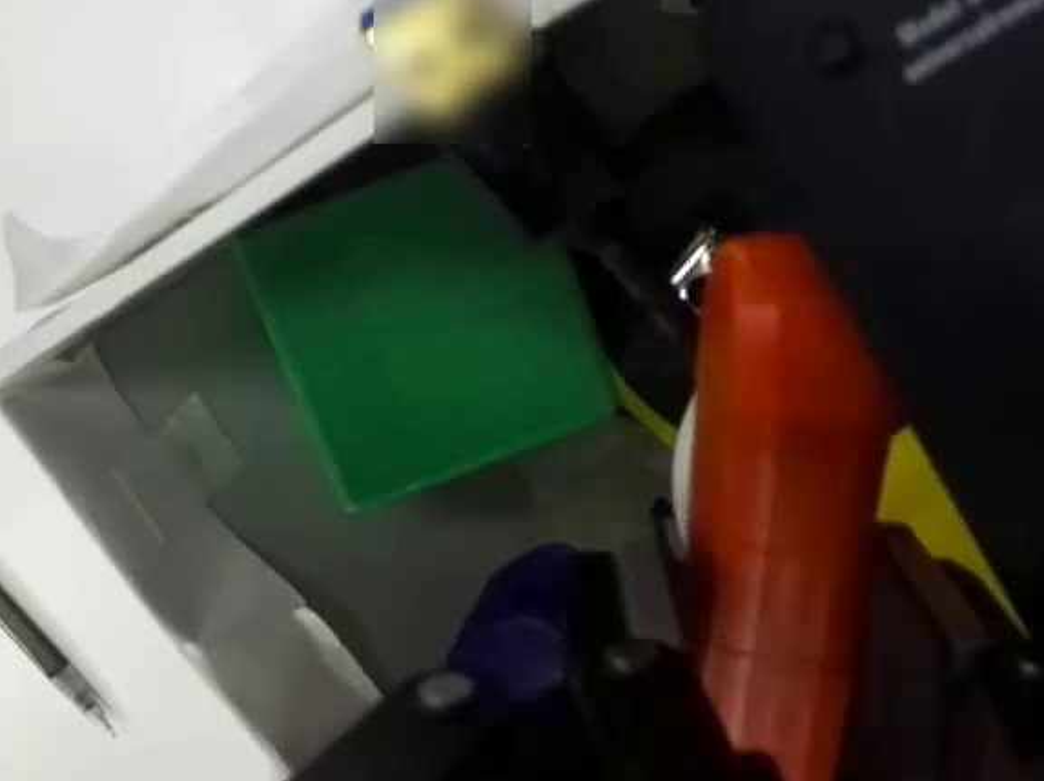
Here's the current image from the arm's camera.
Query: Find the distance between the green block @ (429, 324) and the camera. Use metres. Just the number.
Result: 0.19
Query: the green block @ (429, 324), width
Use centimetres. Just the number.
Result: 5
